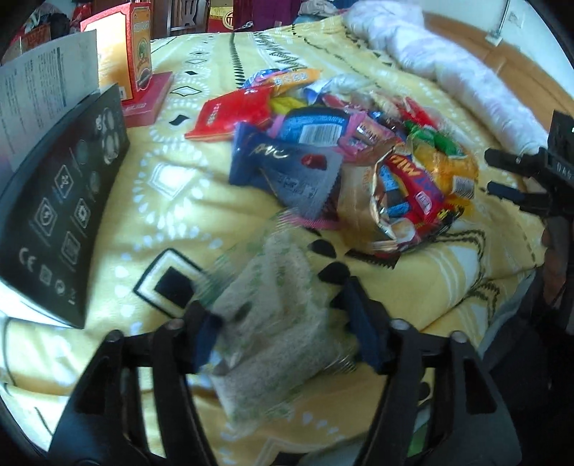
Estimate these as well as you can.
[INFO] the surface at (451, 286) distance from lens (centimetres): 12
[INFO] farthest of the surface at (309, 162) and the surface at (196, 347): surface at (309, 162)
[INFO] the surface at (393, 114) distance from lens (centimetres): 30
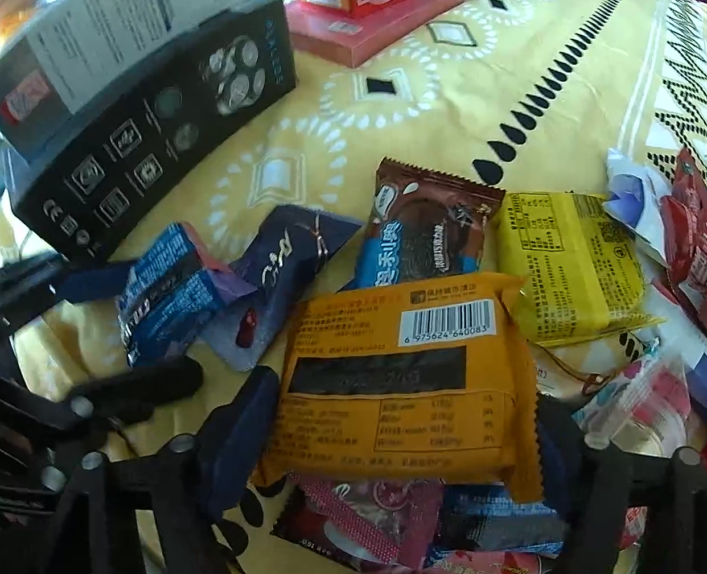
[INFO] the surface at (453, 360) distance from lens (centimetres): 10
[INFO] farthest of the surface at (490, 418) and the surface at (288, 392): surface at (288, 392)
[INFO] the surface at (484, 301) distance from lens (centimetres): 11
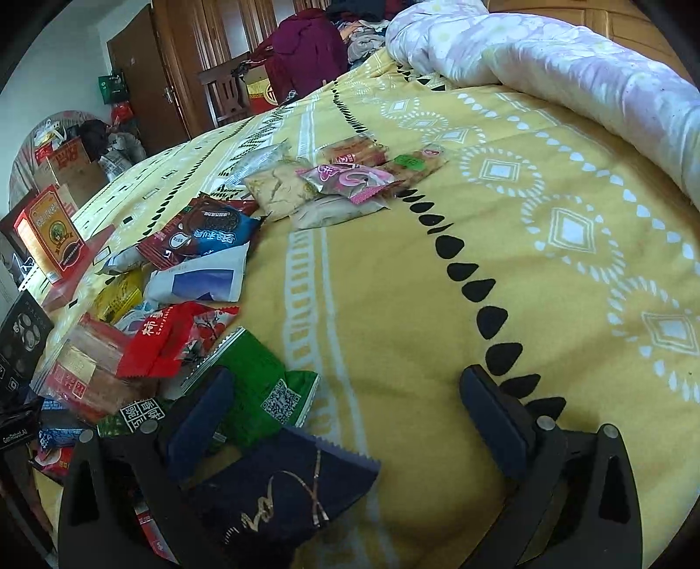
[INFO] the surface at (347, 351) distance from lens (centimetres): 11
[INFO] farthest of the surface at (394, 396) and the surface at (476, 252): surface at (476, 252)
[INFO] the surface at (532, 332) distance from lens (centimetres): 10
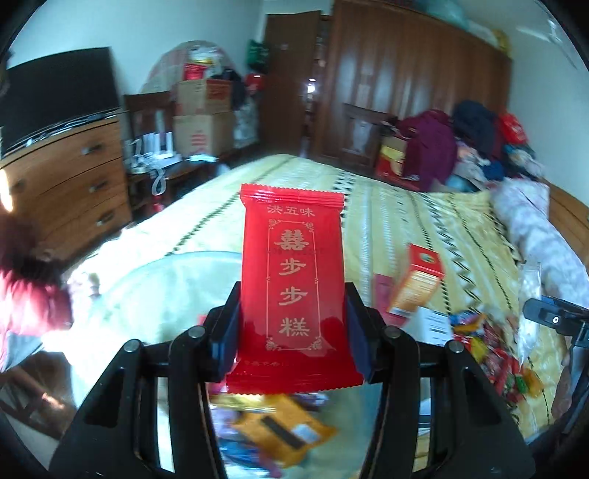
[INFO] the surface at (118, 296) distance from lens (centimetres): 33
[INFO] farthest of the surface at (441, 299) and the surface at (259, 101): surface at (259, 101)
[INFO] the surface at (332, 123) distance from lens (centimetres): 191
